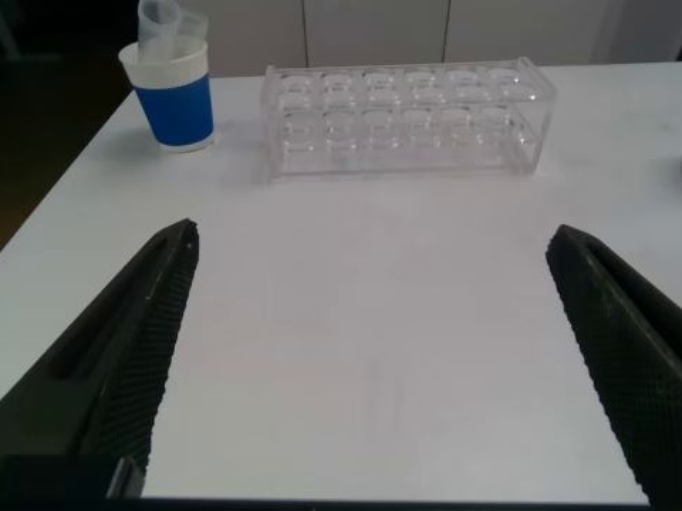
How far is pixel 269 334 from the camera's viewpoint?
28.2 centimetres

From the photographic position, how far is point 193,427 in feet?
0.787

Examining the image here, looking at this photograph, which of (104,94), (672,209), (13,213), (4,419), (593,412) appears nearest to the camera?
(4,419)

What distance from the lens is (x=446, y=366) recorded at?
0.865 feet

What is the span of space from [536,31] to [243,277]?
113.1cm

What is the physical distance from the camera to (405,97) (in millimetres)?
382

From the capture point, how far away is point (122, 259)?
337 millimetres

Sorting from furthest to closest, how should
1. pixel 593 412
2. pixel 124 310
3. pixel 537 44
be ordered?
pixel 537 44, pixel 593 412, pixel 124 310

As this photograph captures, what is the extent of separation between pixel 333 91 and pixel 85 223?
0.233m

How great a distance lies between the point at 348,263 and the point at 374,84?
16.9 centimetres

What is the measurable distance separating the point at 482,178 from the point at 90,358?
37.5 centimetres

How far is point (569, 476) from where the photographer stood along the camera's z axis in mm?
219

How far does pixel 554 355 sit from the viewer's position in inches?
10.52

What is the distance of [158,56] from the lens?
384 mm

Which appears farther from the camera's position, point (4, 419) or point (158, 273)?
point (158, 273)

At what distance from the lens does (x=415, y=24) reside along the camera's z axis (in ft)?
4.192

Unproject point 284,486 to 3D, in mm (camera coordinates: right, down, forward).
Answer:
(-27, 110, 218)

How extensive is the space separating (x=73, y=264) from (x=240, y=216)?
129mm

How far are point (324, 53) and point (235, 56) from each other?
10.47 inches

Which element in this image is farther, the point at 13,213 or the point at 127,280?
the point at 13,213

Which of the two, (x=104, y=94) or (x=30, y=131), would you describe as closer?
(x=30, y=131)

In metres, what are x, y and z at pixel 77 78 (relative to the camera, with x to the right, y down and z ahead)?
(-1.540, -1.034, 2.624)

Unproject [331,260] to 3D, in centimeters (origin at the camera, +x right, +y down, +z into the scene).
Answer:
(-0.7, 0.4, 33.0)
